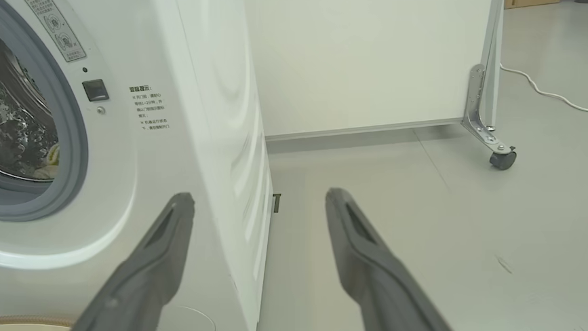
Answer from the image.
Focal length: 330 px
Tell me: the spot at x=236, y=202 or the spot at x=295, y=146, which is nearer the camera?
spot at x=236, y=202
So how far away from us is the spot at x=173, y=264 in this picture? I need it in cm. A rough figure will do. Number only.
8
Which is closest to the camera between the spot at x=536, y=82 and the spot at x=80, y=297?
spot at x=80, y=297
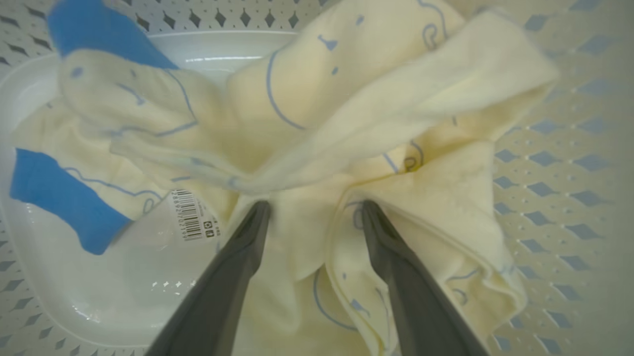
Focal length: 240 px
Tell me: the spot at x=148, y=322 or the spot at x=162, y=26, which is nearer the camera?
spot at x=162, y=26
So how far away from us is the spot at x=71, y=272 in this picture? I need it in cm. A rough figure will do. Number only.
15
